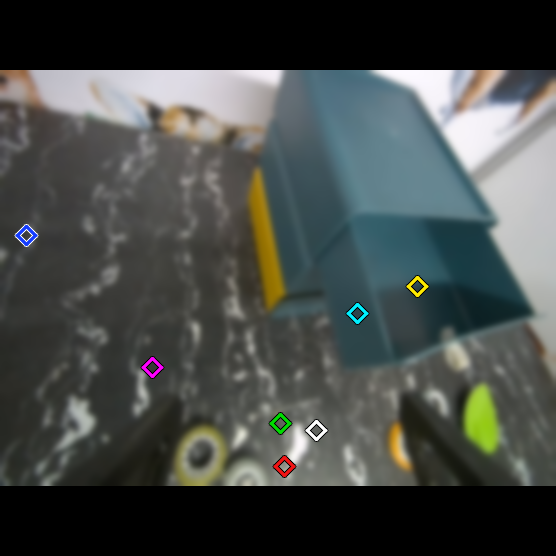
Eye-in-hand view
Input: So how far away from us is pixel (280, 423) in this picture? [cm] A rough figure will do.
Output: 29 centimeters
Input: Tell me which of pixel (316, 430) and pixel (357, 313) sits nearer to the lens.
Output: Pixel (357, 313)
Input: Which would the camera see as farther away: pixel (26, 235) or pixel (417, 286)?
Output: Pixel (26, 235)
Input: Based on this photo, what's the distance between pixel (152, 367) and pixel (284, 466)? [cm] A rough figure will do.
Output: 19 centimeters
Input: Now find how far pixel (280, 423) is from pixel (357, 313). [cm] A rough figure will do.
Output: 20 centimeters
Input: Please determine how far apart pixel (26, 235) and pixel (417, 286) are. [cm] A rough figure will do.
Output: 45 centimeters
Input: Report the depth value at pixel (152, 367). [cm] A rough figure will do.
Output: 28 centimeters
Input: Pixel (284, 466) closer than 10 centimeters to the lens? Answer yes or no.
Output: No
